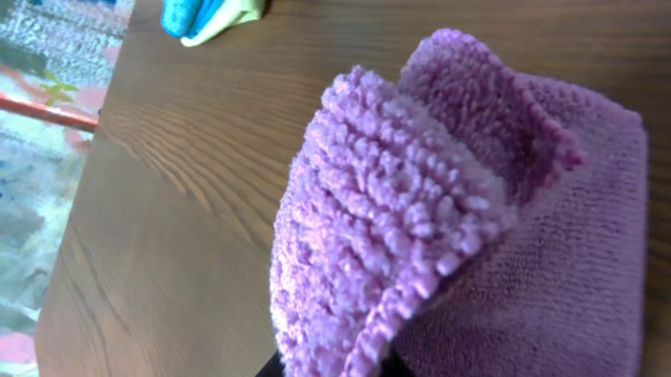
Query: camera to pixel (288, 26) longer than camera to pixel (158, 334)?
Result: No.
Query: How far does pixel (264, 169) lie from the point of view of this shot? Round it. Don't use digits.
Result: Twenty-eight centimetres.
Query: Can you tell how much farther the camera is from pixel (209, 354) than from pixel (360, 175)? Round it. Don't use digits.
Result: Twenty-two centimetres.
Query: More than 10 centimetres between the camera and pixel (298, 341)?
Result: No.
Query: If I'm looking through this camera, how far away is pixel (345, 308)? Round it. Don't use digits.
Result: Six centimetres.
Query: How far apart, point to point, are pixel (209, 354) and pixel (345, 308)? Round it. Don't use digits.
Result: Twenty-seven centimetres.
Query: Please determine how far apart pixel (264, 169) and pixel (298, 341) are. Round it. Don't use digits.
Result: Twenty-three centimetres.
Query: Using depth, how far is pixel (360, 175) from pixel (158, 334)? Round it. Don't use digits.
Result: Thirty-seven centimetres.
